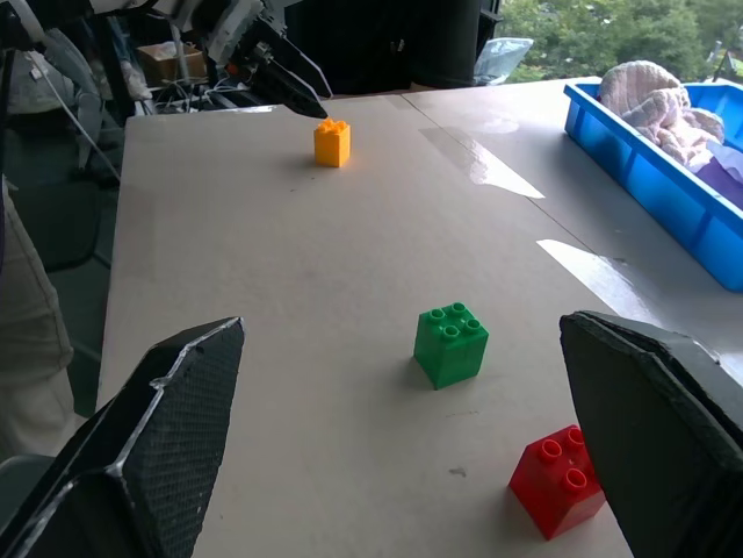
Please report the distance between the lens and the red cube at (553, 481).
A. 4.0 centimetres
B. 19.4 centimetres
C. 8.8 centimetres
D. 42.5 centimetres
B.

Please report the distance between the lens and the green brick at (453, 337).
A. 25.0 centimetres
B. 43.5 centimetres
A.

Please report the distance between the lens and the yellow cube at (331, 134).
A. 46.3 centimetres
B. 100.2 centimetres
A.

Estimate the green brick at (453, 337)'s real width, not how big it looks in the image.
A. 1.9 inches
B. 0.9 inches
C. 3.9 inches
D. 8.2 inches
A.

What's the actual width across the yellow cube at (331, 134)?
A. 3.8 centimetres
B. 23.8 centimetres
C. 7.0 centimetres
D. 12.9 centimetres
A.

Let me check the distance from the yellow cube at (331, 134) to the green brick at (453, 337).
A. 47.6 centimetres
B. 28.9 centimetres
B.

